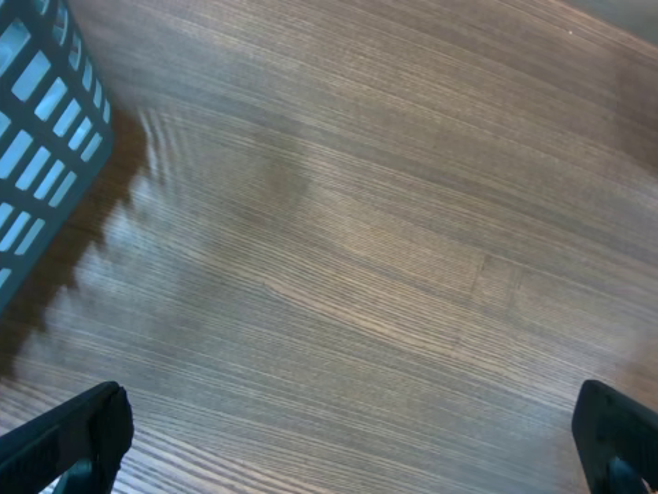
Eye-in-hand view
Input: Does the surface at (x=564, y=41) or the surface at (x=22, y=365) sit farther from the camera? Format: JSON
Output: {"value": "surface at (x=564, y=41)"}
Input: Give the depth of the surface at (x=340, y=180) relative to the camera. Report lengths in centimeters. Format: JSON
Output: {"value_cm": 37.5}
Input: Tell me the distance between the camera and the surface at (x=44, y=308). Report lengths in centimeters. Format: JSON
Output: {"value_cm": 33.3}
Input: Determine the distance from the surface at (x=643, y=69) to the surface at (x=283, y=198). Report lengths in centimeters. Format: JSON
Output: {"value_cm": 38.7}
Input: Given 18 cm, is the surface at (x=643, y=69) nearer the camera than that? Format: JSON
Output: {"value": false}
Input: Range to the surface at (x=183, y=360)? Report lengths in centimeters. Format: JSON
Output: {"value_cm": 33.6}
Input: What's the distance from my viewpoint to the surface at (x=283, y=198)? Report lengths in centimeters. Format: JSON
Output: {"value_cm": 36.7}
